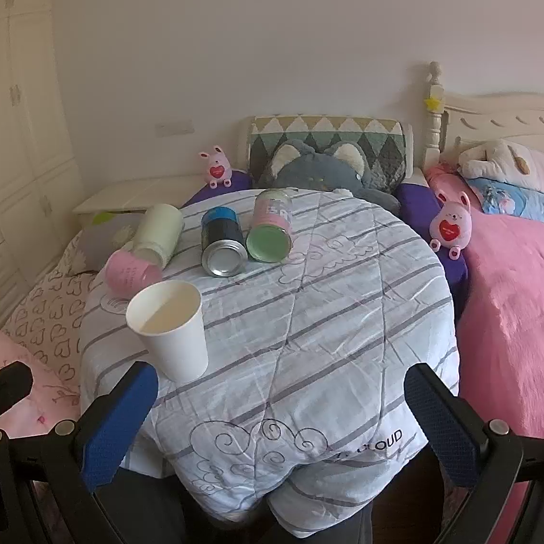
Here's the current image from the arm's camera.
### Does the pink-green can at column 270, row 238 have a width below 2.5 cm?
no

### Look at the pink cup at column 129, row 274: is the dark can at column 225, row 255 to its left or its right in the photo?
right

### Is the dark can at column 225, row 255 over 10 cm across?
no

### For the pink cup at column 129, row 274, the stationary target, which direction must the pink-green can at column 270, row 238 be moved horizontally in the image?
left

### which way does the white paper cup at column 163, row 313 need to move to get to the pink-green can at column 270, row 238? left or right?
right

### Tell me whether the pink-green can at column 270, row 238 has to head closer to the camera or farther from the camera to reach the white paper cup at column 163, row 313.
closer

